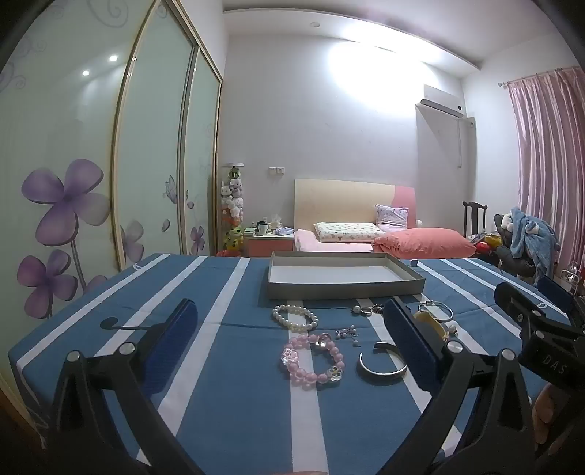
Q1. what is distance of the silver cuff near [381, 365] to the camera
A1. About 0.23 m

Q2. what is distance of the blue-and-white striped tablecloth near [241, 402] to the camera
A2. About 0.18 m

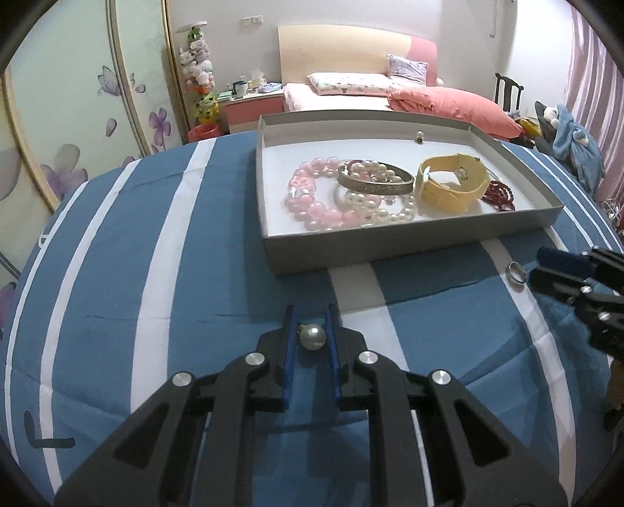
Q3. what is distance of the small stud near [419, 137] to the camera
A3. About 0.27 m

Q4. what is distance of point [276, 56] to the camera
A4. About 1.46 m

